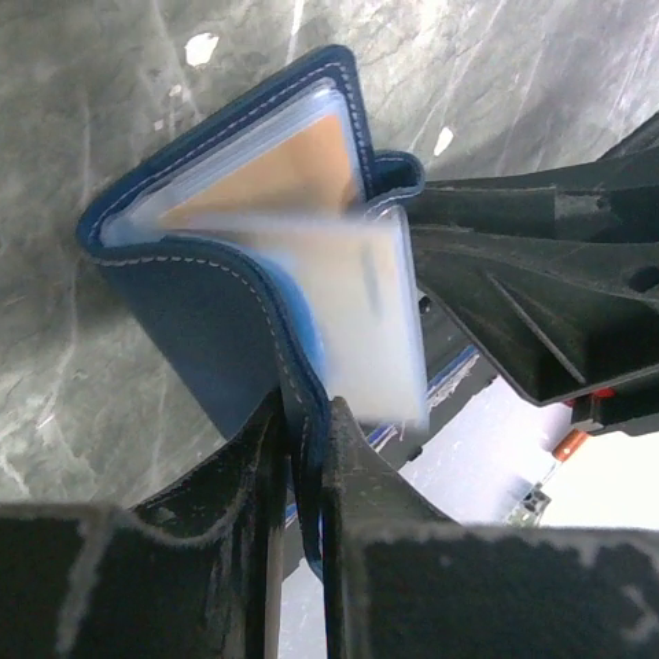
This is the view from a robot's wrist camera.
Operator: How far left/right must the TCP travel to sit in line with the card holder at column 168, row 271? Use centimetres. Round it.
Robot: left: 3
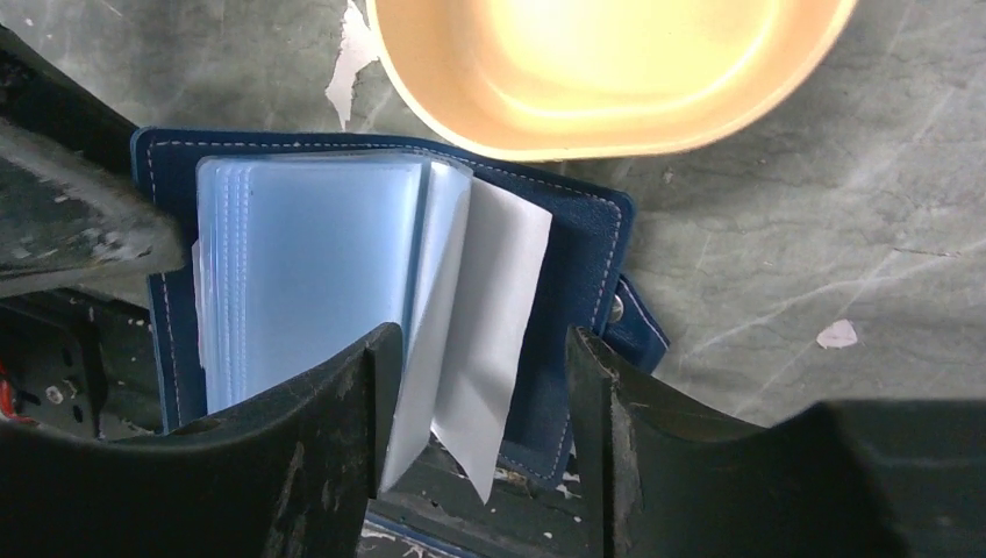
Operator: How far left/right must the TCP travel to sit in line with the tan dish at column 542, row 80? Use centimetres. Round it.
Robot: right: 2
